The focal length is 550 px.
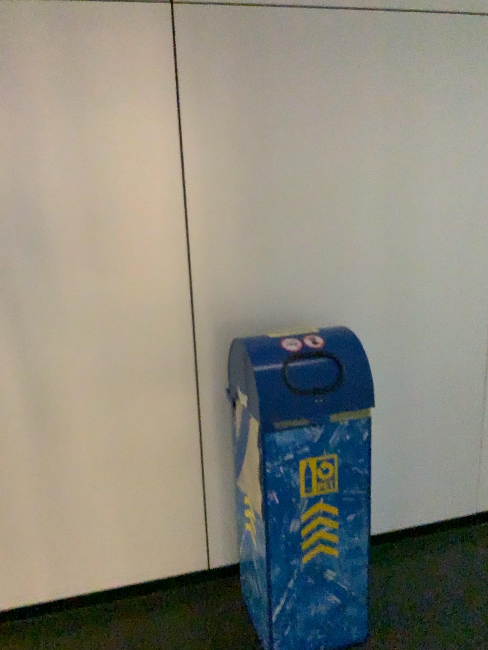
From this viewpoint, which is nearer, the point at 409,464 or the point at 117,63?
the point at 117,63

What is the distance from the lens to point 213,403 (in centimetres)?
208

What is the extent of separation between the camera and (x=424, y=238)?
2.13 meters

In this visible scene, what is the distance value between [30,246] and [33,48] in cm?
60

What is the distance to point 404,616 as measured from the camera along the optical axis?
6.60ft

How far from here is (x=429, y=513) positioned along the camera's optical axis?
96.3 inches

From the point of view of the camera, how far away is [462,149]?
2.09 metres

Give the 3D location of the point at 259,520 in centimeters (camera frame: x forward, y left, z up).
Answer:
(186, -6, -69)

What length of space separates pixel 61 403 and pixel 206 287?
0.66 metres

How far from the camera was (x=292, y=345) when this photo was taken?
5.55 ft

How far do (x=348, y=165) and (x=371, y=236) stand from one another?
28cm

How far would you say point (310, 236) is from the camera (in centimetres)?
201

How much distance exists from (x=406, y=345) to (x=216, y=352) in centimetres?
79

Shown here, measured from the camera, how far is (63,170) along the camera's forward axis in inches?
69.3

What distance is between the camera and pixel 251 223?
1.95 m

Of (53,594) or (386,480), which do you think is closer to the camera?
(53,594)

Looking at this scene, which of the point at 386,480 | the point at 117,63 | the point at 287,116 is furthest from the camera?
the point at 386,480

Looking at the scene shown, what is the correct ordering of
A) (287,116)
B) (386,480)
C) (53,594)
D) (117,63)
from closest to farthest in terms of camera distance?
1. (117,63)
2. (287,116)
3. (53,594)
4. (386,480)

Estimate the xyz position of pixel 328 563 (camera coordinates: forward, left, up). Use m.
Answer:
(1.79, -0.28, -0.81)

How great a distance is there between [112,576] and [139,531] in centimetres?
22

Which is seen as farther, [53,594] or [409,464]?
[409,464]

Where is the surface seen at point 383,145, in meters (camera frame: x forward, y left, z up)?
(2.01, -0.52, 0.64)

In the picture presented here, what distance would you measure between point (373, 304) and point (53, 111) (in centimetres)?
133
